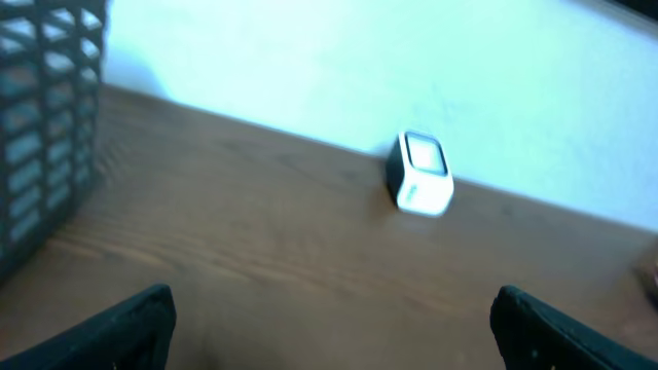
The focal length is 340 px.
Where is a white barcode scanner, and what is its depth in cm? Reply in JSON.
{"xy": [418, 175], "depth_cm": 49.2}
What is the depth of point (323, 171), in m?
0.544
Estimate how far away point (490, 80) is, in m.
0.579
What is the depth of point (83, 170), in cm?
29.9
